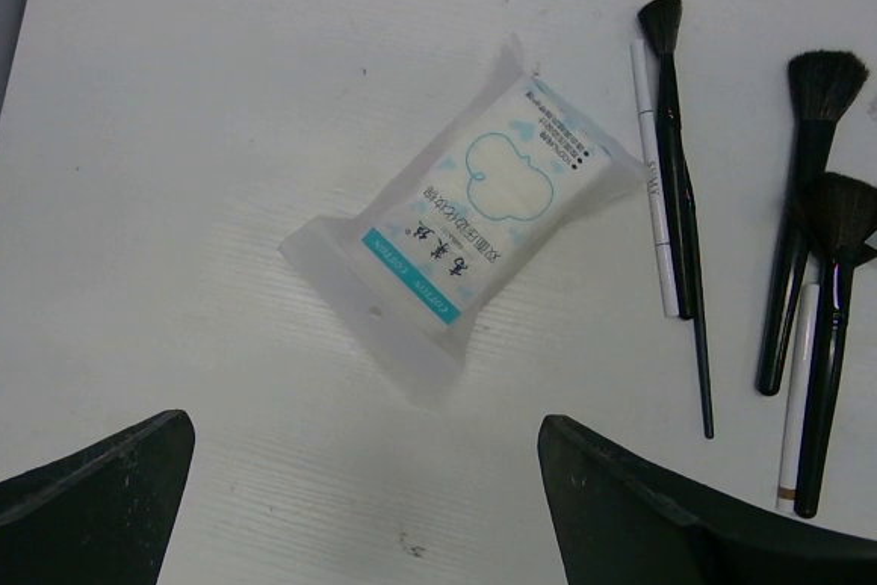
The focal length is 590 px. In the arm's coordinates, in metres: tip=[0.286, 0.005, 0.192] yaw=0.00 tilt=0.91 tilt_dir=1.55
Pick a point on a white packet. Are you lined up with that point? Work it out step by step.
White packet: pixel (469, 235)
Going straight down, the gripper lands at: (370, 397)
Gap right in the image: about 0.047 m
Gap up in the image: about 0.079 m
Image right, in the arm's axes = (cos(yaw), sin(yaw)) = (cos(0.00), sin(0.00)) = (1.000, 0.000)
Image up, in the arm's axes = (-sin(yaw), cos(yaw)) = (0.000, 1.000)
Move = gap right * image right + gap up * image up = 0.047 * (1.000, 0.000) + 0.079 * (0.000, 1.000) = (0.047, 0.079) m
New position = tip + move = (0.286, 0.005) + (0.047, 0.079) = (0.333, 0.084) m
Distance to move = sqrt(0.047^2 + 0.079^2) = 0.092 m
Lined up (within 0.02 m)? 0.092 >= 0.02, so no
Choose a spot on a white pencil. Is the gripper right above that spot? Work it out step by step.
White pencil: pixel (649, 136)
Going straight down, the gripper lands at: (370, 397)
Gap right in the image: about 0.153 m
Gap up in the image: about 0.143 m
Image right, in the arm's axes = (cos(yaw), sin(yaw)) = (cos(0.00), sin(0.00)) = (1.000, 0.000)
Image up, in the arm's axes = (-sin(yaw), cos(yaw)) = (0.000, 1.000)
Move = gap right * image right + gap up * image up = 0.153 * (1.000, 0.000) + 0.143 * (0.000, 1.000) = (0.153, 0.143) m
New position = tip + move = (0.286, 0.005) + (0.153, 0.143) = (0.439, 0.148) m
Distance to move = sqrt(0.153^2 + 0.143^2) = 0.209 m
Lined up (within 0.02 m)? 0.209 >= 0.02, so no
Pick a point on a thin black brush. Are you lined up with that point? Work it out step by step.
Thin black brush: pixel (681, 212)
Going straight down, the gripper lands at: (370, 397)
Gap right in the image: about 0.169 m
Gap up in the image: about 0.101 m
Image right, in the arm's axes = (cos(yaw), sin(yaw)) = (cos(0.00), sin(0.00)) = (1.000, 0.000)
Image up, in the arm's axes = (-sin(yaw), cos(yaw)) = (0.000, 1.000)
Move = gap right * image right + gap up * image up = 0.169 * (1.000, 0.000) + 0.101 * (0.000, 1.000) = (0.169, 0.101) m
New position = tip + move = (0.286, 0.005) + (0.169, 0.101) = (0.455, 0.106) m
Distance to move = sqrt(0.169^2 + 0.101^2) = 0.197 m
Lined up (within 0.02 m)? 0.197 >= 0.02, so no
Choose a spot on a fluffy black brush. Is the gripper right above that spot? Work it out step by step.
Fluffy black brush: pixel (797, 242)
Going straight down, the gripper lands at: (370, 397)
Gap right in the image: about 0.229 m
Gap up in the image: about 0.083 m
Image right, in the arm's axes = (cos(yaw), sin(yaw)) = (cos(0.00), sin(0.00)) = (1.000, 0.000)
Image up, in the arm's axes = (-sin(yaw), cos(yaw)) = (0.000, 1.000)
Move = gap right * image right + gap up * image up = 0.229 * (1.000, 0.000) + 0.083 * (0.000, 1.000) = (0.229, 0.083) m
New position = tip + move = (0.286, 0.005) + (0.229, 0.083) = (0.515, 0.088) m
Distance to move = sqrt(0.229^2 + 0.083^2) = 0.244 m
Lined up (within 0.02 m)? 0.244 >= 0.02, so no
